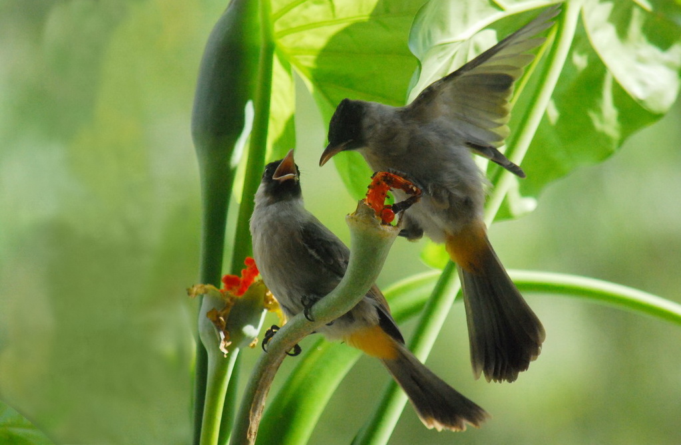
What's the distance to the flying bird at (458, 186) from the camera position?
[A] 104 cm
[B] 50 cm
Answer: B
